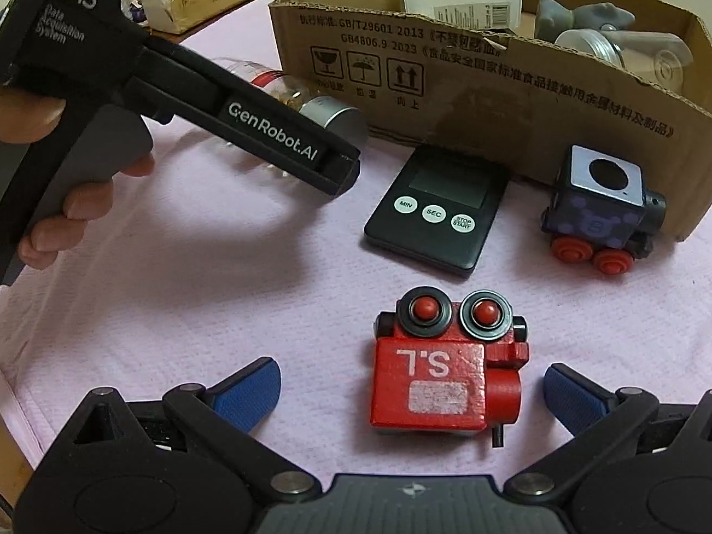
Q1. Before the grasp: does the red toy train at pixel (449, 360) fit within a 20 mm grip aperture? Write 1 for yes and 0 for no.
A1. 0

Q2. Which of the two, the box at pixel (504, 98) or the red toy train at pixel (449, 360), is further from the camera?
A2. The box.

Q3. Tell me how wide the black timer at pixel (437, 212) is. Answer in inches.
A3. 2.0 in.

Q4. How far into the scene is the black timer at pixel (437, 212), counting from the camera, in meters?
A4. 0.184 m.

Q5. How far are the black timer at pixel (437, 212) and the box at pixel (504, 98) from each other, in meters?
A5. 0.062 m.

